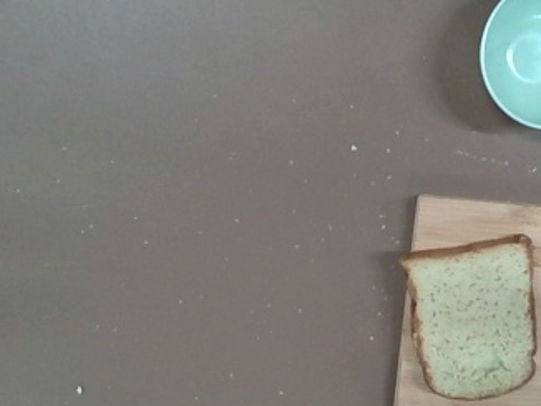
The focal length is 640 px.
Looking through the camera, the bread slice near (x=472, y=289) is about 21.9 inches away.
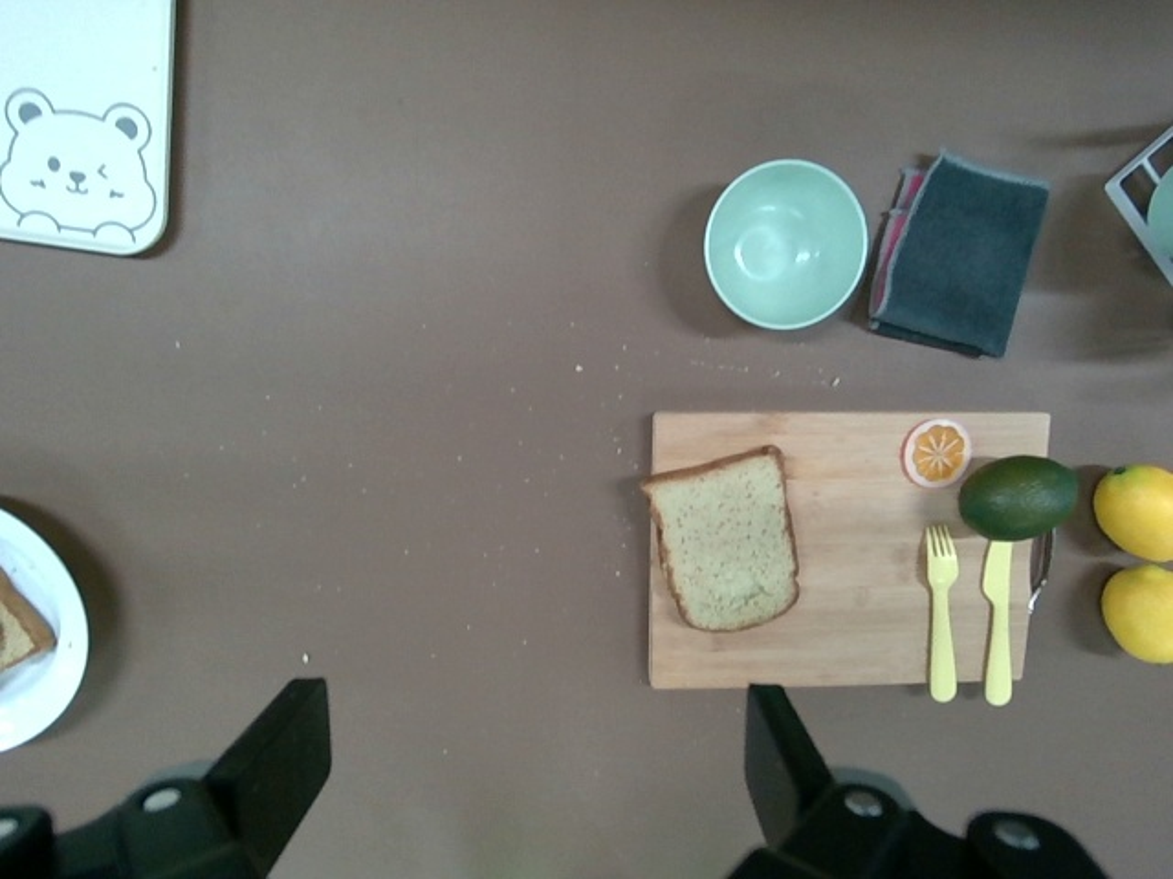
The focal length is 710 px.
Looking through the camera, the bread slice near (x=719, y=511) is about 22.2 inches away.
